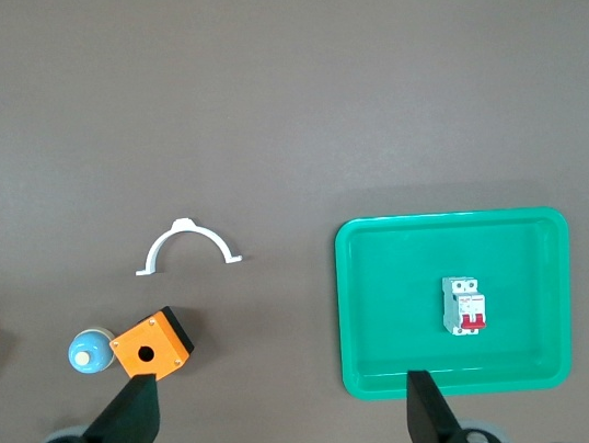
So is the spot at (400, 433) further from the camera than 1 m, would you say? Return a boolean.

false

Can you tell how far the spot at (4, 72) is from the camera?

approximately 0.620 m

Can you tell how far the spot at (561, 177) is from the camera?

approximately 0.605 m

Camera-to-spot at (542, 277) range?

approximately 0.613 m

Depth of the spot at (14, 298) from the viewer?

approximately 0.636 m

the depth at the spot at (74, 18)?

approximately 0.614 m

